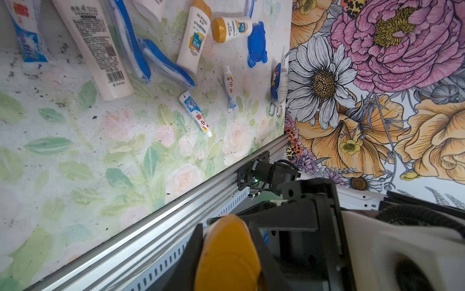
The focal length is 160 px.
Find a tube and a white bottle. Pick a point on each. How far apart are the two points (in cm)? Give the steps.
Tube: pixel (197, 27), depth ≈ 28.7 cm
White bottle: pixel (81, 13), depth ≈ 17.3 cm
Difference in the image plane ≈ 11.9 cm
Depth difference = 28.7 − 17.3 = 11.4 cm
Total distance = √(difference in the image plane² + depth difference²) = √(11.9² + 11.4²) = 16.5 cm
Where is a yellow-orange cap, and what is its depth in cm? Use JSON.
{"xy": [218, 25], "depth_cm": 32.6}
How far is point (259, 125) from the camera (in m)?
0.560
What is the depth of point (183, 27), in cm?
29.3
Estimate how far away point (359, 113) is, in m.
0.600
